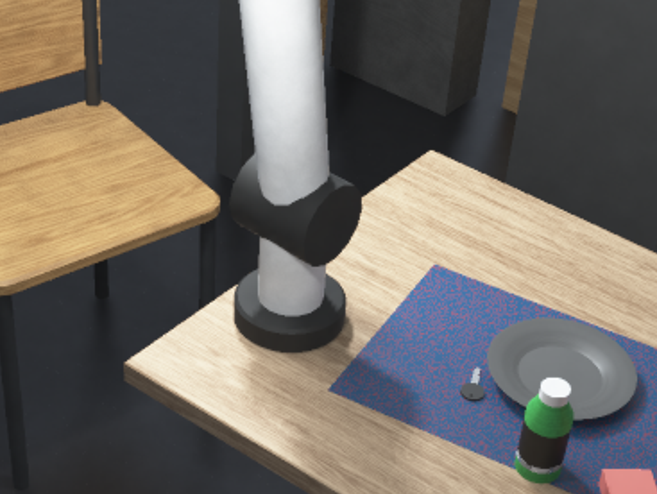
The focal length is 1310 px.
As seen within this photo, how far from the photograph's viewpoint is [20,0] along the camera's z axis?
2278mm

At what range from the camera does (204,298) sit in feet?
7.766

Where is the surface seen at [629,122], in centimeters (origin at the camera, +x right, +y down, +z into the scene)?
(67.5, -28.0, 289.1)

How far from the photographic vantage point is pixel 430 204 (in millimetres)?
1737

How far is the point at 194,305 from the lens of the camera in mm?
2754

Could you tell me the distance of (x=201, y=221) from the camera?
88.29 inches

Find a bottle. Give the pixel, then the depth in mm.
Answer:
(545, 432), 1298 mm

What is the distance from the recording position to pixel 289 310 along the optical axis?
1.474 meters

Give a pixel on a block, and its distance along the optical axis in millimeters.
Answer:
[629, 493], 1304 millimeters

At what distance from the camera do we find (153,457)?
2401mm

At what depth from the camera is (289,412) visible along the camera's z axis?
1404mm

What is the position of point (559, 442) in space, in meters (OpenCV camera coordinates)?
(0.234, 0.199, 1.308)
